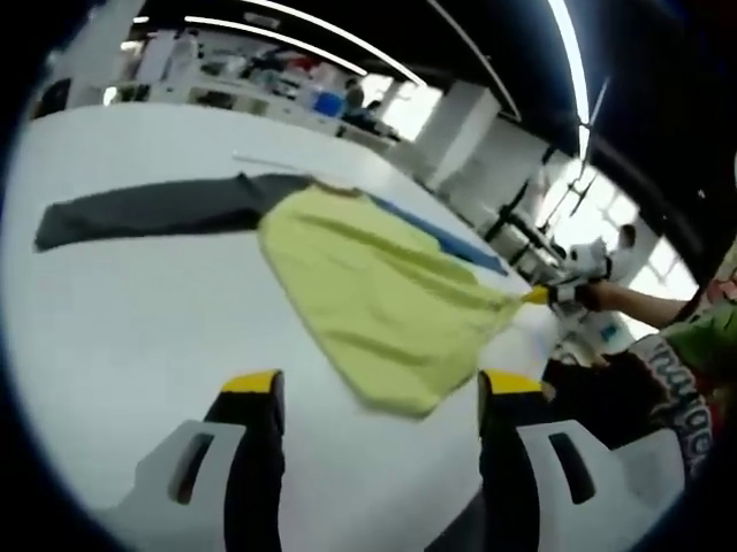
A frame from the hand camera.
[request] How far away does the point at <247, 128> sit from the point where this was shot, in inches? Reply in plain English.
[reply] Looking through the camera, the point at <247, 128> is about 22 in away.
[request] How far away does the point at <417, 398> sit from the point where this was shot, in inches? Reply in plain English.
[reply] Looking through the camera, the point at <417, 398> is about 7 in away.
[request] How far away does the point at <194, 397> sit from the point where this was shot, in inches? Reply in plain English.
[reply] Looking through the camera, the point at <194, 397> is about 4 in away.
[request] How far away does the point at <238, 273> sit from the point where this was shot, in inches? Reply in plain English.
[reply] Looking through the camera, the point at <238, 273> is about 7 in away.
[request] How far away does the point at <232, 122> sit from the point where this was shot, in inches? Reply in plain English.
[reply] Looking through the camera, the point at <232, 122> is about 22 in away.
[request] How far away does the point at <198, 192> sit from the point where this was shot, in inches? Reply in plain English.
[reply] Looking through the camera, the point at <198, 192> is about 9 in away.
